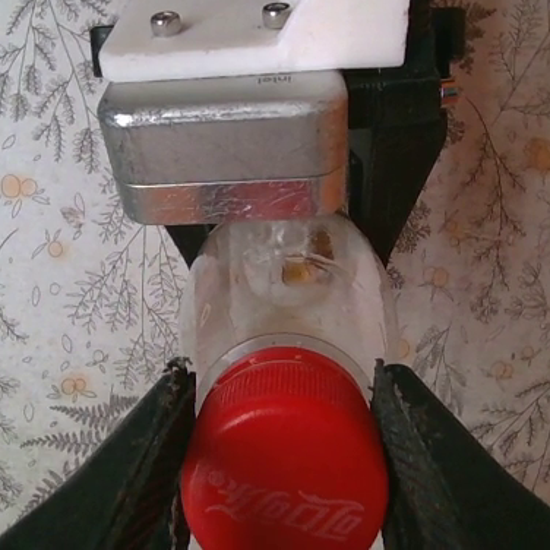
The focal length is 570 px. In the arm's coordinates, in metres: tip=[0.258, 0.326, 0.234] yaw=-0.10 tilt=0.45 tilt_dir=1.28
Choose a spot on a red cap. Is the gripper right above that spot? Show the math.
Red cap: at (283, 470)
Going straight down, the gripper lands at: (280, 394)
Gap right in the picture ~ -0.002 m
Gap up in the picture ~ -0.004 m
Picture right, in the arm's axes = (cos(yaw), sin(yaw)) = (cos(-0.10), sin(-0.10)) = (0.995, -0.100)
Picture up, in the arm's axes = (-sin(yaw), cos(yaw)) = (0.100, 0.995)
Move = gap right * picture right + gap up * picture up = -0.002 * (0.995, -0.100) + (-0.004) * (0.100, 0.995) = (-0.002, -0.004) m
New position = tip + move = (0.258, 0.326) + (-0.002, -0.004) = (0.256, 0.322) m
Length of the move = sqrt((-0.002)**2 + (-0.004)**2) = 0.004 m
Lined up (within 0.02 m)? 0.004 < 0.02, so yes
